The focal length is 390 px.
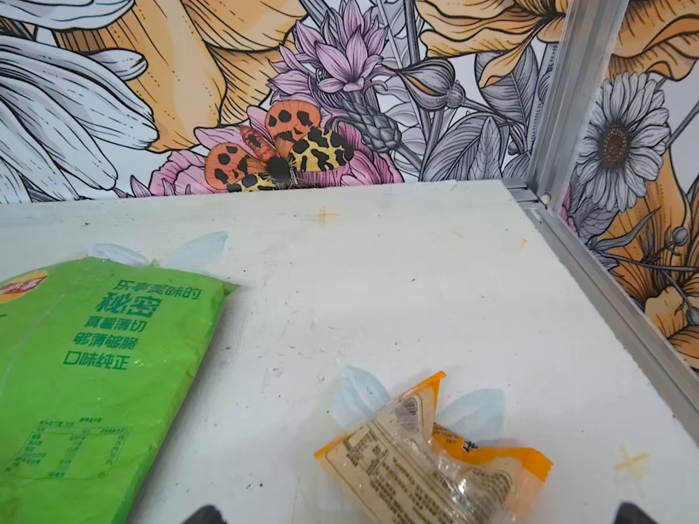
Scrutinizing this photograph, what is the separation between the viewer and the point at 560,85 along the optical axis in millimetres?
405

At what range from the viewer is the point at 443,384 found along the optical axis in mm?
234

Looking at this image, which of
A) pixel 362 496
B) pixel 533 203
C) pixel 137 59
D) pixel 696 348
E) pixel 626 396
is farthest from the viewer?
pixel 533 203

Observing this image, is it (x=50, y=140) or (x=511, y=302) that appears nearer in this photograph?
(x=511, y=302)

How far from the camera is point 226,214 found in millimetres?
396

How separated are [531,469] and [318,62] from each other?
36.9 centimetres

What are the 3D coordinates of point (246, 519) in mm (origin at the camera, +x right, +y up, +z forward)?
(-47, -115, 186)

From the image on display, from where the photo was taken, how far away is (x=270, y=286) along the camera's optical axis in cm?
31.6

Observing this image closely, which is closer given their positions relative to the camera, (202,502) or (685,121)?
(202,502)

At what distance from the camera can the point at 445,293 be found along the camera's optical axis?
298mm

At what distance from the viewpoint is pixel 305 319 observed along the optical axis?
0.936 feet

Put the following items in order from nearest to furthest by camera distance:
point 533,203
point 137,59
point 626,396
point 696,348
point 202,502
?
point 202,502
point 626,396
point 696,348
point 137,59
point 533,203

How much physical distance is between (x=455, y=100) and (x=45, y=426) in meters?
0.413

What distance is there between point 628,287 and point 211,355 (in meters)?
0.377

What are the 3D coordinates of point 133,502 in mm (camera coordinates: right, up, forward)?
(-96, -103, 187)

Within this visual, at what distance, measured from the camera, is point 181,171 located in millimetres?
450

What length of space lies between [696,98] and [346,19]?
0.299 m

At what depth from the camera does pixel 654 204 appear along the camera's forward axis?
1.042 feet

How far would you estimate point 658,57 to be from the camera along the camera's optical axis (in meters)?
0.310

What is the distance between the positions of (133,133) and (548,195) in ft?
1.468

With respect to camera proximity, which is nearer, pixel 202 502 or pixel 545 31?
pixel 202 502

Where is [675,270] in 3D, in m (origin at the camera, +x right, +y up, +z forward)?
(0.282, -0.006, 0.295)

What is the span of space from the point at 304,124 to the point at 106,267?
0.733 feet
